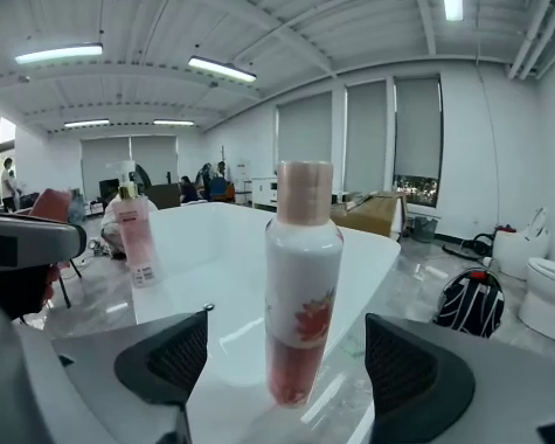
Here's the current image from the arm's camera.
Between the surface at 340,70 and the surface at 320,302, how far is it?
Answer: 3.92 metres
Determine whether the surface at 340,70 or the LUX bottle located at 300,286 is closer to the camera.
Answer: The LUX bottle located at 300,286
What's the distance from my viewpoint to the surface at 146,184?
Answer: 0.51 metres
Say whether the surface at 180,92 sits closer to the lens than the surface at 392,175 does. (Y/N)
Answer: N
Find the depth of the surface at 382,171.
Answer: 2.72 metres
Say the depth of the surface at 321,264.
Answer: 0.08 metres
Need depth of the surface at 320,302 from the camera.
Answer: 0.09 metres
